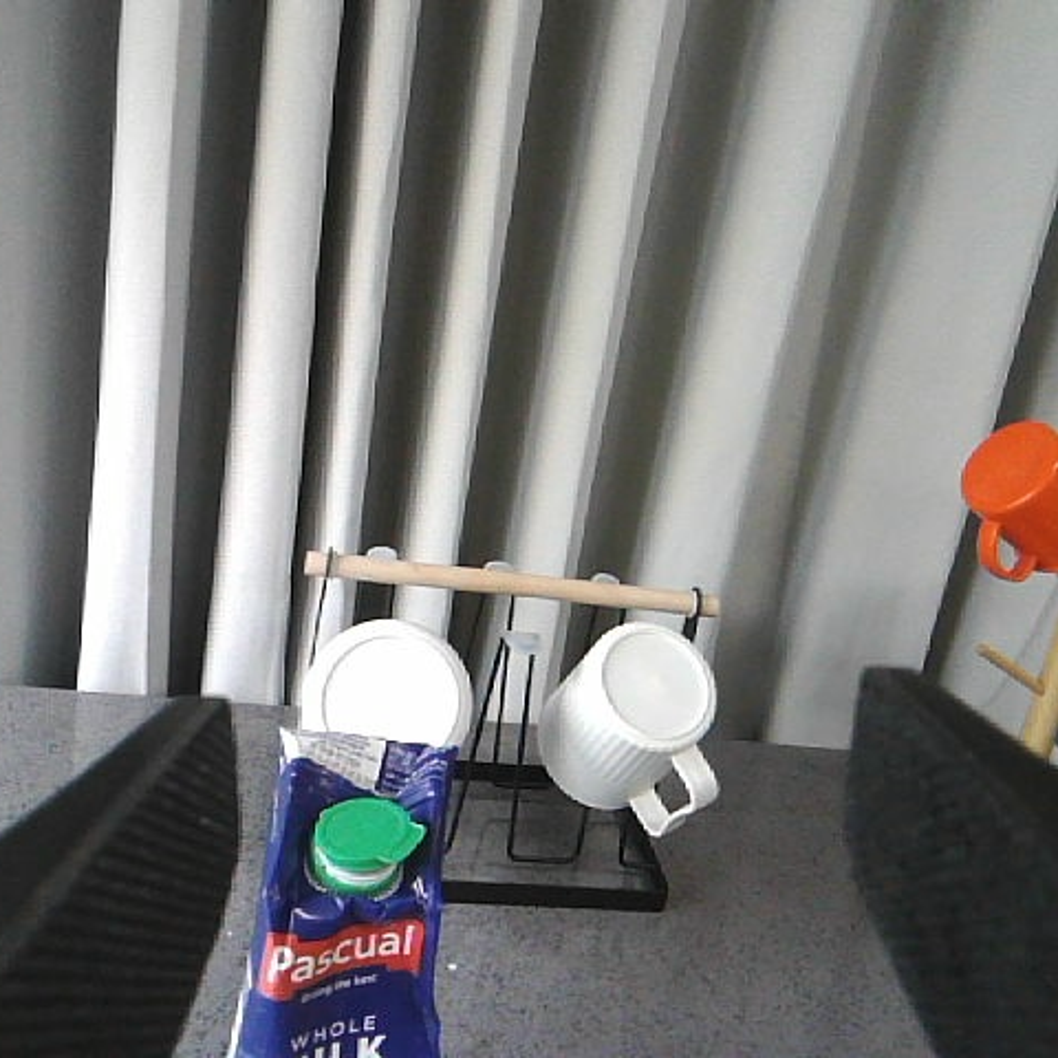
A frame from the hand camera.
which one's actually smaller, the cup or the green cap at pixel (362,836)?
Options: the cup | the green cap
the green cap
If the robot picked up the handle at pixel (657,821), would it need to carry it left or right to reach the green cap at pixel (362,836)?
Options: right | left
left
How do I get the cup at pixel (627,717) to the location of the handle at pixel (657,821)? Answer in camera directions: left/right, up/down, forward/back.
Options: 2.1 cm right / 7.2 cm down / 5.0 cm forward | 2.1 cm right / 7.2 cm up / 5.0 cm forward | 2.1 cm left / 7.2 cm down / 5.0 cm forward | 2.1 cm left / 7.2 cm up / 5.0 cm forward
2.1 cm right / 7.2 cm down / 5.0 cm forward
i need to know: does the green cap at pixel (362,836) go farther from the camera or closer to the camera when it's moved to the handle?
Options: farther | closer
farther
